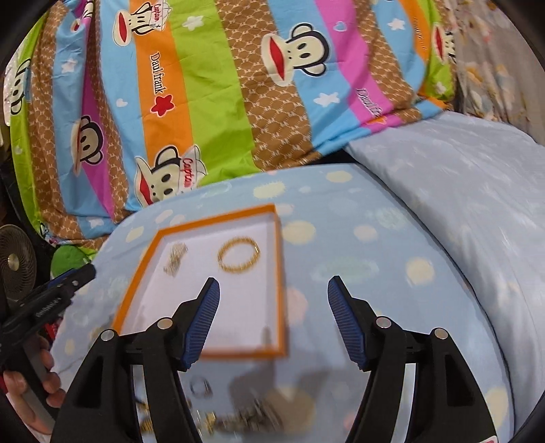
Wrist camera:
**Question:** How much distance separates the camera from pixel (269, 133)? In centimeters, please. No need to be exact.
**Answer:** 47 centimeters

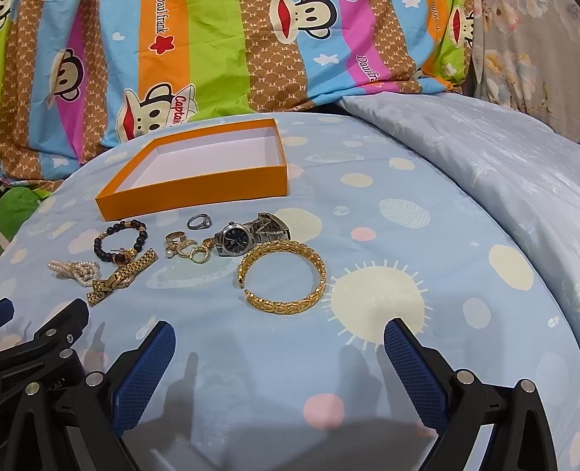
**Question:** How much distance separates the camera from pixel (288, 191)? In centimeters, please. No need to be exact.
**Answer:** 25 centimeters

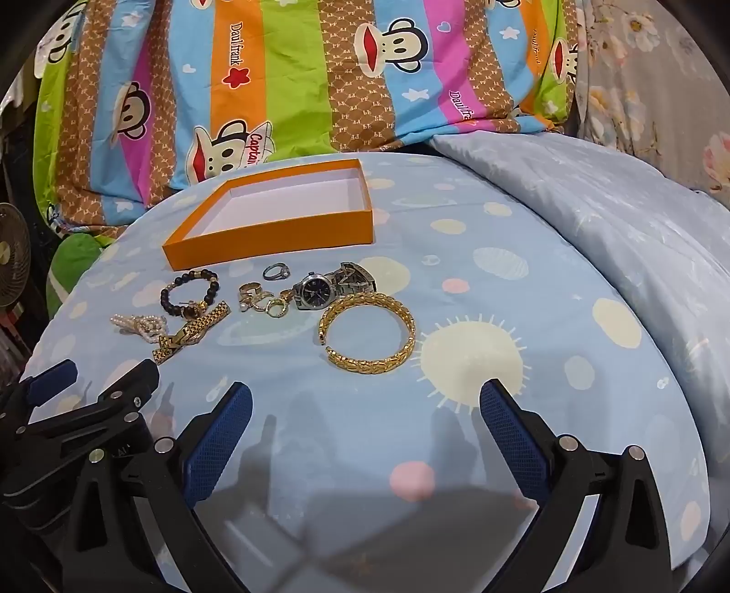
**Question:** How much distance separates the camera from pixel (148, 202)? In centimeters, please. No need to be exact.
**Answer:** 51 centimeters

